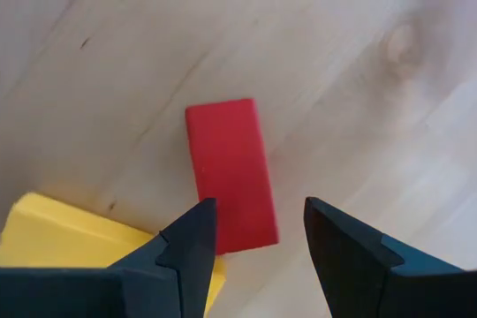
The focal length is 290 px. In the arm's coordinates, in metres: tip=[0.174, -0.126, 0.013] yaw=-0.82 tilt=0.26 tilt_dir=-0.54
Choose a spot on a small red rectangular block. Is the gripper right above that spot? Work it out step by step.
Small red rectangular block: at (231, 173)
Going straight down, the gripper lands at: (244, 196)
Offset right in the image ≈ -0.005 m
Offset up in the image ≈ 0.010 m
Image right, in the arm's axes = (cos(yaw), sin(yaw)) = (cos(-0.82), sin(-0.82)) = (0.682, -0.731)
Image up, in the arm's axes = (-sin(yaw), cos(yaw)) = (0.731, 0.682)
Move = offset right * image right + offset up * image up = -0.005 * (0.682, -0.731) + 0.010 * (0.731, 0.682) = (0.004, 0.010) m
Goal = tip + move = (0.174, -0.126) + (0.004, 0.010) = (0.178, -0.116) m
Length of the move = sqrt(0.004^2 + 0.010^2) = 0.011 m
Lined up (within 0.02 m)? 0.011 < 0.02, so yes
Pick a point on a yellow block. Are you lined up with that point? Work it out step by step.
Yellow block: at (60, 238)
Going straight down, the gripper lands at: (244, 196)
Offset right in the image ≈ -0.079 m
Offset up in the image ≈ -0.018 m
Image right, in the arm's axes = (cos(yaw), sin(yaw)) = (cos(-0.82), sin(-0.82)) = (0.682, -0.731)
Image up, in the arm's axes = (-sin(yaw), cos(yaw)) = (0.731, 0.682)
Move = offset right * image right + offset up * image up = -0.079 * (0.682, -0.731) + (-0.018) * (0.731, 0.682) = (-0.067, 0.045) m
Goal = tip + move = (0.174, -0.126) + (-0.067, 0.045) = (0.107, -0.081) m
Length of the move = sqrt((-0.067)^2 + 0.045^2) = 0.081 m
Lined up (within 0.02 m)? 0.081 >= 0.02, so no
